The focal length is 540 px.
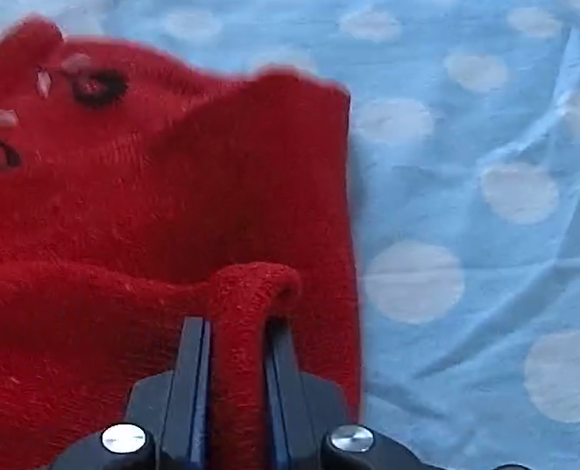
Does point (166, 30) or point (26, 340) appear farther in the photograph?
point (166, 30)

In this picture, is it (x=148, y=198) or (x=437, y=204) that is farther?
(x=437, y=204)

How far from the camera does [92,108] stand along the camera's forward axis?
19.2 cm

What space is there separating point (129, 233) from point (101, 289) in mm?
24

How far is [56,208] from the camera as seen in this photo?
0.160 meters

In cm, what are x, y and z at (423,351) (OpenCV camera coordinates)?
(3.8, 3.3, 14.7)

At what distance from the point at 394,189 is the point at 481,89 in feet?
0.241

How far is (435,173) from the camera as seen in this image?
0.617 feet

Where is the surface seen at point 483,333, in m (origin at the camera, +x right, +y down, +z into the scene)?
(0.057, 0.029, 0.150)

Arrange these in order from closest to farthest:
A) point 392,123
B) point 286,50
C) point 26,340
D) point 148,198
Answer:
point 26,340 → point 148,198 → point 392,123 → point 286,50

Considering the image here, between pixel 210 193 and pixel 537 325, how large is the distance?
10.6cm

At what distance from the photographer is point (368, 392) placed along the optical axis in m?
0.139

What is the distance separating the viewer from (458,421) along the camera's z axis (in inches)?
5.27

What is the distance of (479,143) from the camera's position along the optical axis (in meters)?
0.197

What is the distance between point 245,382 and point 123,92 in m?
0.139

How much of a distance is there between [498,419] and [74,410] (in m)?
0.109

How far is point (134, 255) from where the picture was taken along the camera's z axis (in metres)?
0.147

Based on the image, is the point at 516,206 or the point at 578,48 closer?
the point at 516,206

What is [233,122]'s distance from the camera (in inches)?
6.38

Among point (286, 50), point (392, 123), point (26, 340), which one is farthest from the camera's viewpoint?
point (286, 50)

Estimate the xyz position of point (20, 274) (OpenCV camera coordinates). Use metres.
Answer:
(-0.073, 0.012, 0.134)

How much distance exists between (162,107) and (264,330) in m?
0.112

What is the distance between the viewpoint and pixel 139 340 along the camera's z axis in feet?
0.417
